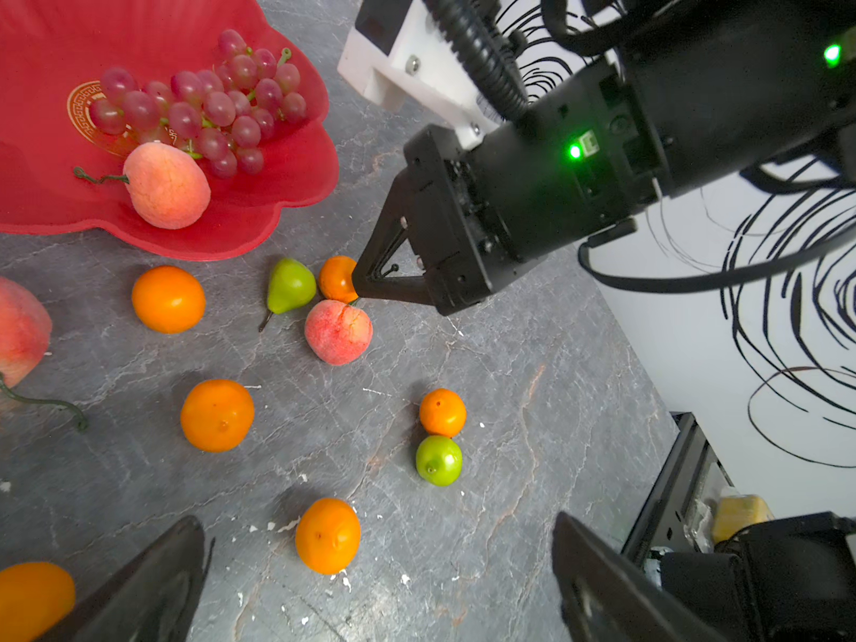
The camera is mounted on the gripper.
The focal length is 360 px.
Query: Is the orange @ x=327, y=538 more than 20 millimeters wide, edge to edge? (Y/N)
Result: Y
